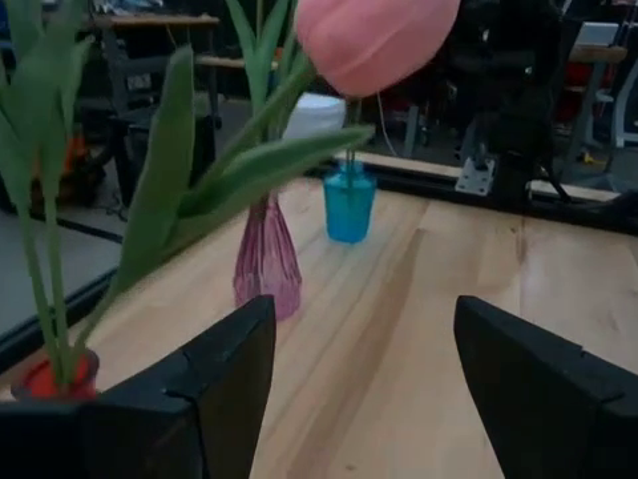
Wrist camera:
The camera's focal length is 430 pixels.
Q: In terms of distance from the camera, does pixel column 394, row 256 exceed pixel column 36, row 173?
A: Yes.
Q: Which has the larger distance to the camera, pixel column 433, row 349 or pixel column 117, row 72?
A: Pixel column 117, row 72.
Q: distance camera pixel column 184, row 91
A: About 120mm.
